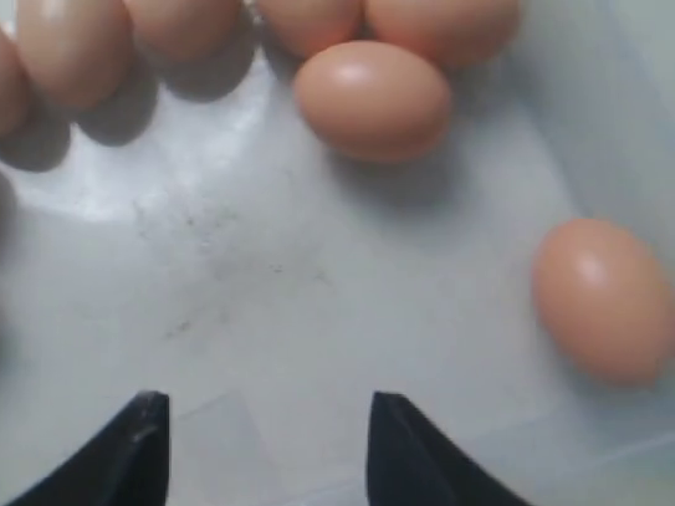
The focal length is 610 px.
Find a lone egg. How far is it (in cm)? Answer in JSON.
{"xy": [606, 300], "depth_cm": 19.2}
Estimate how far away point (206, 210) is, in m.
0.250
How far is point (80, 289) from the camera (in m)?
0.249
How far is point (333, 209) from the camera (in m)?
0.247
